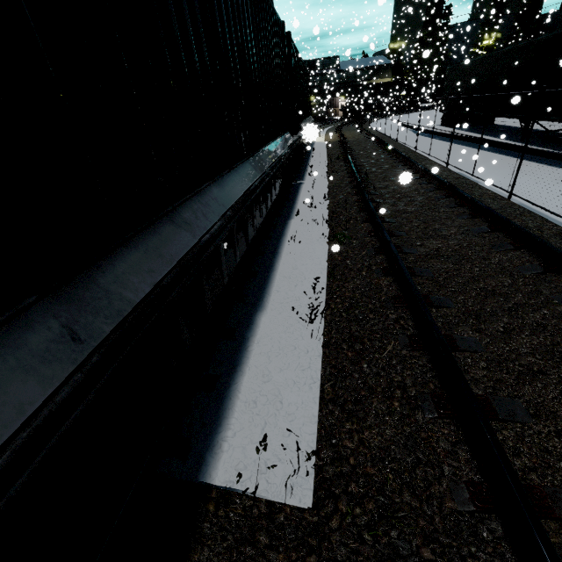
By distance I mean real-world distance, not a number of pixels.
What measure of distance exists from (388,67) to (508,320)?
6697cm

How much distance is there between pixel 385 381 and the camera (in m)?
2.60

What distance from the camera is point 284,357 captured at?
2.99 metres

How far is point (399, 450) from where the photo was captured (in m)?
2.09

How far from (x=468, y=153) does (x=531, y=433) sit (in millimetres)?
15605

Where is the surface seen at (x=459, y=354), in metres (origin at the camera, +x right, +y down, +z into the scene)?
(1.76, 0.72, 2.76)

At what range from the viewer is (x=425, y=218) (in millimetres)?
5883

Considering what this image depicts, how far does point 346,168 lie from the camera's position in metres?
10.8

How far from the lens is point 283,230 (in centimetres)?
591

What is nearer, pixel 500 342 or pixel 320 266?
pixel 500 342

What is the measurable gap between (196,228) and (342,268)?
9.69 ft

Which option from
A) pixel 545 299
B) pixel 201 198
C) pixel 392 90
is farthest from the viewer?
pixel 392 90

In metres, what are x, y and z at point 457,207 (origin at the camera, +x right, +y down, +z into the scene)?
(3.90, -1.62, 6.19)

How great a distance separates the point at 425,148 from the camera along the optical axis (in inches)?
588

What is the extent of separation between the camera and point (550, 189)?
7152mm

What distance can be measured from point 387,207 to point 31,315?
6.87 metres

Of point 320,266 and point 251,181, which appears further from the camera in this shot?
point 320,266

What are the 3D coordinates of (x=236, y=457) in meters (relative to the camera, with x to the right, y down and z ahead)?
(-0.34, 1.34, 2.13)

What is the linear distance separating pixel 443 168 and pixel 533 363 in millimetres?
9325

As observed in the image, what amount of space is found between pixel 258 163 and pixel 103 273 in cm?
326

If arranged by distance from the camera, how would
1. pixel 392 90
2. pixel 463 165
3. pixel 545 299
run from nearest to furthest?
pixel 545 299 < pixel 463 165 < pixel 392 90

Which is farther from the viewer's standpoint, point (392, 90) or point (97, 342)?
point (392, 90)

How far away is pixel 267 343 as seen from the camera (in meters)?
3.13
